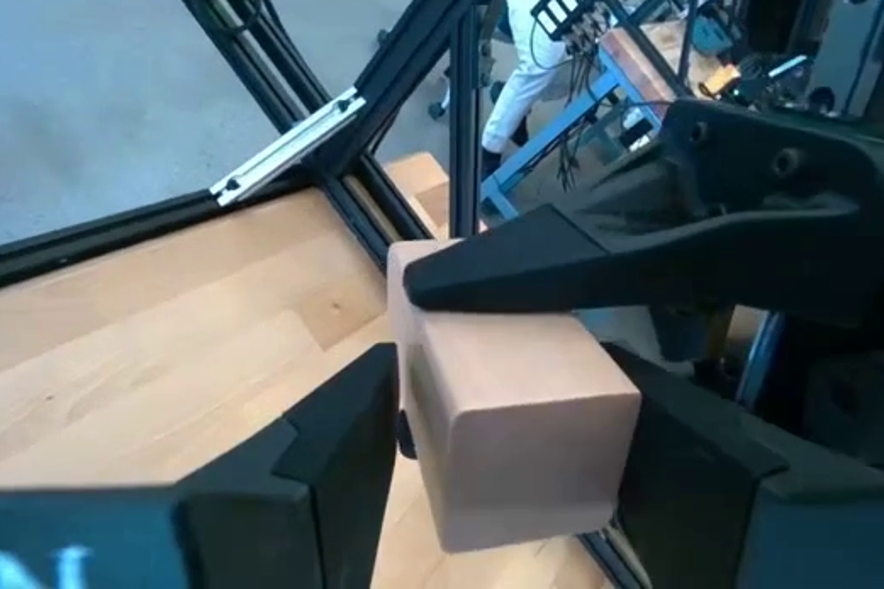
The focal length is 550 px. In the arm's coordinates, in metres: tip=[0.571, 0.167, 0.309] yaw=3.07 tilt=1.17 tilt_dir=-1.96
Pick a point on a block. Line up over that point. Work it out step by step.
Block: pixel (520, 394)
Going straight down, the gripper lands at: (499, 371)
Offset right in the image ≈ -0.013 m, ignoring height (the point only appears right of the landing spot because of the viewpoint)
Offset up in the image ≈ -0.017 m
Image right, in the arm's axes = (cos(yaw), sin(yaw)) = (cos(3.07), sin(3.07)) = (-0.997, 0.072)
Image up, in the arm's axes = (-sin(yaw), cos(yaw)) = (-0.072, -0.997)
Move = offset right × image right + offset up × image up = -0.013 × (-0.997, 0.072) + (-0.017) × (-0.072, -0.997) = (0.014, 0.016) m
Goal = tip + move = (0.571, 0.167) + (0.014, 0.016) = (0.585, 0.183) m
Length of the move = √(0.014² + 0.016²) = 0.021 m
Lined up before the move (within 0.02 m)? 0.021 ≥ 0.02, so no
